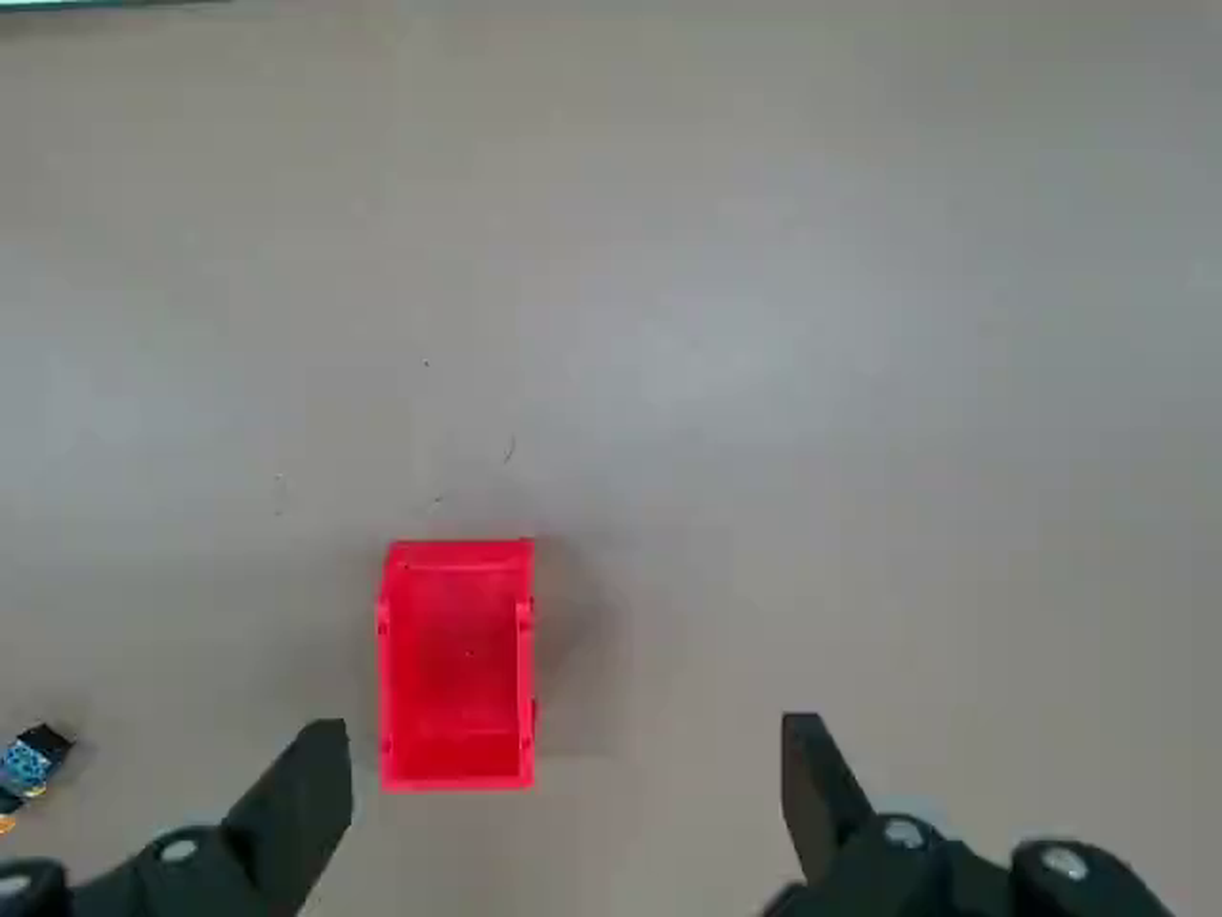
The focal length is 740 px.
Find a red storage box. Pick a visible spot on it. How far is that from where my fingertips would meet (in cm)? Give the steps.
Where the fingertips would meet: at (572, 721), depth: about 15.6 cm
Red storage box: at (455, 606), depth: about 60.5 cm
Forward = object depth - fingertip depth = 60.5 - 15.6 = 44.9 cm
Right of the fingertips: about -12.1 cm
Down from the fingertips: about 6.4 cm
Distance = sqrt(forward^2 + right^2 + down^2) = sqrt(44.9^2 + (-12.1)^2 + 6.4^2) = 46.9 cm
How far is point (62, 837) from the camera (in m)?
0.616
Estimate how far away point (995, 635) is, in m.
0.622
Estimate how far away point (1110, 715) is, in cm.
62.7
